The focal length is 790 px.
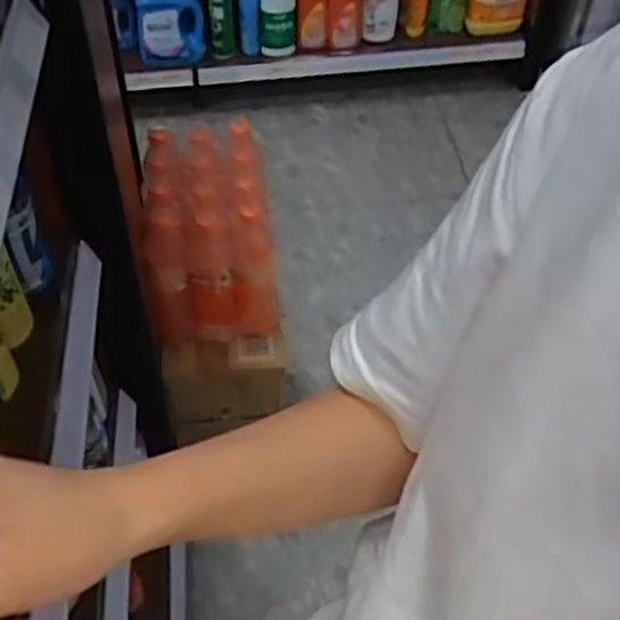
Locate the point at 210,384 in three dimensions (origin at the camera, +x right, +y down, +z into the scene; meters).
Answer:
(-0.159, 0.118, 1.245)

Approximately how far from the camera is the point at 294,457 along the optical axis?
0.37 metres

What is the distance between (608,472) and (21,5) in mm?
609

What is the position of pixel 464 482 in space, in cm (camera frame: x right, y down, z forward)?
(5.2, 5.9, 28.0)

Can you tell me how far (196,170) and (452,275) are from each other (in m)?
0.82

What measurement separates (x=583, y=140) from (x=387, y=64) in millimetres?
2106

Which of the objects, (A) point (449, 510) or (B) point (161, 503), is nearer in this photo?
(A) point (449, 510)

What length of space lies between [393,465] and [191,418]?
0.90 metres

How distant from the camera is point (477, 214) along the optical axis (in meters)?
0.33

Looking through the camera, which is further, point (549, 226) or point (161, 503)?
point (161, 503)

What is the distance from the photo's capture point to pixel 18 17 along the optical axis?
2.063 ft

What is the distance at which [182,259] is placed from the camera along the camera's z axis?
1089 millimetres

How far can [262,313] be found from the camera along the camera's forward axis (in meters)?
1.20

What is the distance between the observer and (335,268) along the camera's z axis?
81.09 inches

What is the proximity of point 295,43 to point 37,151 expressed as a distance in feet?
4.49

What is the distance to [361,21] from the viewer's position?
6.919 ft

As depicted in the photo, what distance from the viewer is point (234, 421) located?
1286mm

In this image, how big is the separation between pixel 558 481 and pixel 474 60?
7.163ft

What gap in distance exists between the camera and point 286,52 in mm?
2162

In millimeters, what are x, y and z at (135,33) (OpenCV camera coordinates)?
(-481, -757, 2141)
